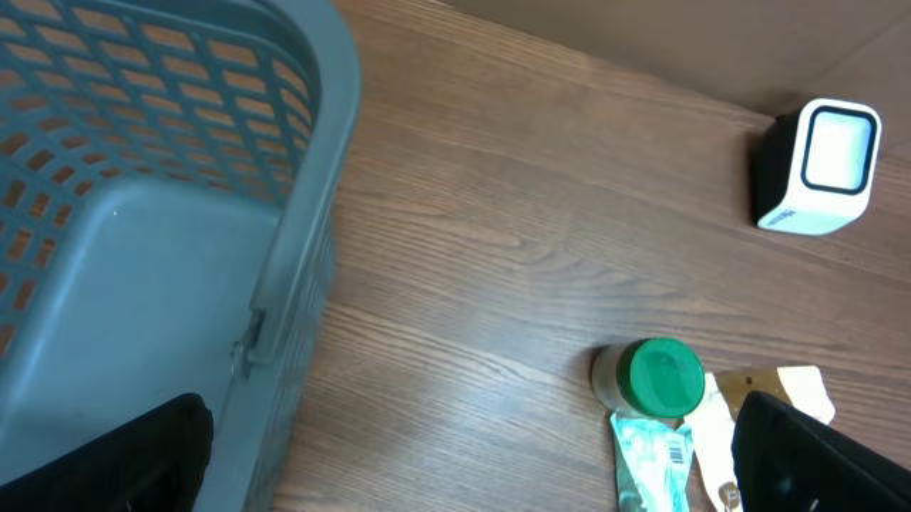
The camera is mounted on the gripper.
How wide is the jar where the fingers would close on it? -> Roughly 6.0 cm
Estimate the camera's range to the jar. -> Roughly 37.6 cm
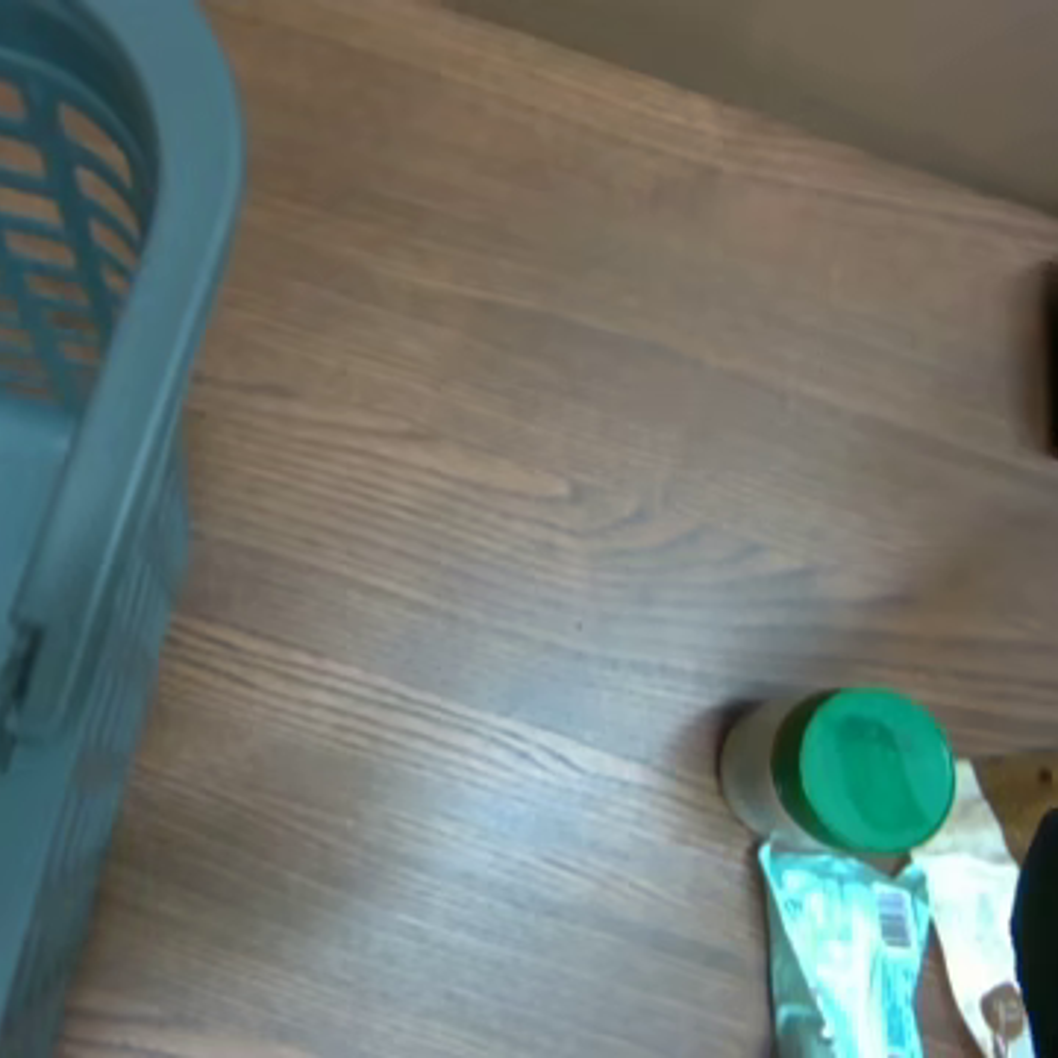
Estimate the camera's range to the jar. -> Roughly 37.5 cm
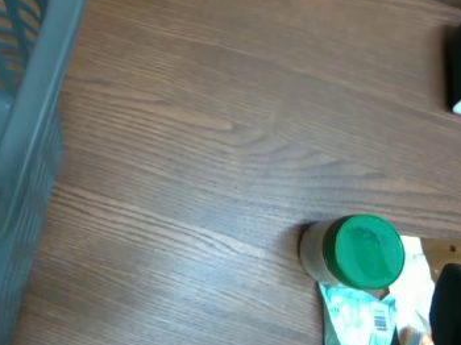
Estimate the camera's range to the jar. -> Roughly 37.6 cm
